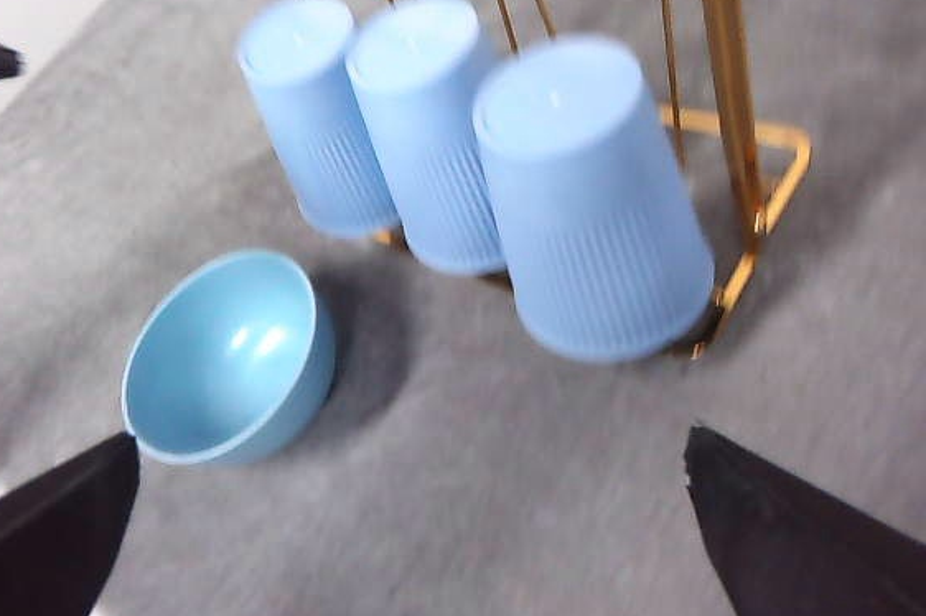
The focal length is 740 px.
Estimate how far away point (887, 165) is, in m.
0.332
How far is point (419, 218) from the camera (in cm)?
33.7
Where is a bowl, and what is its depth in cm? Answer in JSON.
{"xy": [228, 373], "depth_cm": 42.8}
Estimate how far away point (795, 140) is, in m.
0.357
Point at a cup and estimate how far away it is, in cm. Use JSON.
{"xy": [608, 257], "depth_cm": 25.3}
